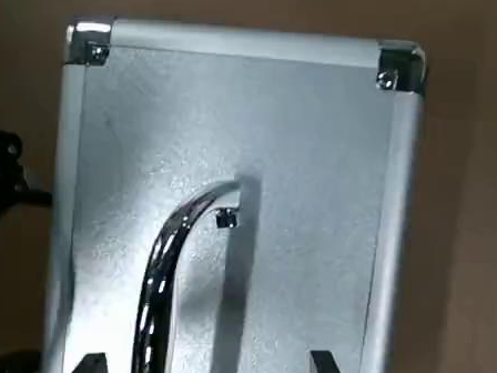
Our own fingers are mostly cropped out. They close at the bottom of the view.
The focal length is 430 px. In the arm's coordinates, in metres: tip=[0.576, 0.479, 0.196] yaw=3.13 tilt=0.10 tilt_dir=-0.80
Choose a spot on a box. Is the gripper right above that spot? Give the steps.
Box: pixel (234, 165)
Where the gripper would land: (223, 327)
Gap right in the picture ≈ 0.006 m
Gap up in the picture ≈ 0.073 m
Picture right, in the arm's axes = (cos(yaw), sin(yaw)) = (cos(3.13), sin(3.13)) = (-1.000, 0.012)
Picture up, in the arm's axes = (-sin(yaw), cos(yaw)) = (-0.012, -1.000)
Move = gap right × picture right + gap up × picture up = 0.006 × (-1.000, 0.012) + 0.073 × (-0.012, -1.000) = (-0.007, -0.073) m
New position = tip + move = (0.576, 0.479) + (-0.007, -0.073) = (0.569, 0.406) m
Distance to move = √((-0.007)² + (-0.073)²) = 0.073 m
Lined up (within 0.02 m)? 0.073 ≥ 0.02, so no
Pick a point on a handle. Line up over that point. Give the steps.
Handle: pixel (170, 310)
Where the gripper would land: (223, 327)
Gap right in the picture ≈ -0.016 m
Gap up in the picture ≈ 0.017 m
Picture right, in the arm's axes = (cos(yaw), sin(yaw)) = (cos(3.13), sin(3.13)) = (-1.000, 0.012)
Picture up, in the arm's axes = (-sin(yaw), cos(yaw)) = (-0.012, -1.000)
Move = gap right × picture right + gap up × picture up = -0.016 × (-1.000, 0.012) + 0.017 × (-0.012, -1.000) = (0.016, -0.017) m
New position = tip + move = (0.576, 0.479) + (0.016, -0.017) = (0.592, 0.462) m
Distance to move = √(0.016² + (-0.017)²) = 0.023 m
Lined up already (within 0.02 m)? 0.023 ≥ 0.02, so no
